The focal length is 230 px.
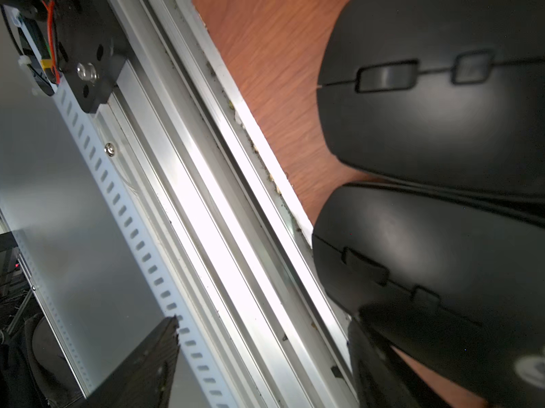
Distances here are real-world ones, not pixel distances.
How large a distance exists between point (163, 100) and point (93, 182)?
122mm

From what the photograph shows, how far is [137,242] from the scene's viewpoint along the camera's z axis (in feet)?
0.617

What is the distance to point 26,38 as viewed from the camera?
0.178 m

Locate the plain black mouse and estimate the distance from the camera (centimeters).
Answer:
[444,105], 5.9 centimeters

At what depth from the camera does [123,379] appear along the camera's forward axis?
63mm

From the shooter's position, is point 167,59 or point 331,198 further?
point 167,59

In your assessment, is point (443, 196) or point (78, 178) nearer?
point (443, 196)

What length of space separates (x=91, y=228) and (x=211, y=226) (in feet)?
0.516

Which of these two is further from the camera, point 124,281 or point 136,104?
point 124,281

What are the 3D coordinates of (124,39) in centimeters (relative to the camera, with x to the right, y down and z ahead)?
(-9.1, -9.4, 13.6)

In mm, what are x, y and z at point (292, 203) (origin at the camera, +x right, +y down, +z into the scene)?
(10, 0, 117)

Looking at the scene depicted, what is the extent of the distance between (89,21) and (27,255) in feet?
1.343

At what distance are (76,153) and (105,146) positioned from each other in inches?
1.96

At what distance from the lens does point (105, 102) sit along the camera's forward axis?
0.162 m

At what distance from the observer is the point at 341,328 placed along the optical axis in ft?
0.406

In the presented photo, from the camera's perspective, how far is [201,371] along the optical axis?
18.8 cm

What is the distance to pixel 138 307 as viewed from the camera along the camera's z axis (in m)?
0.215

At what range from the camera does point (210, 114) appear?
131 millimetres
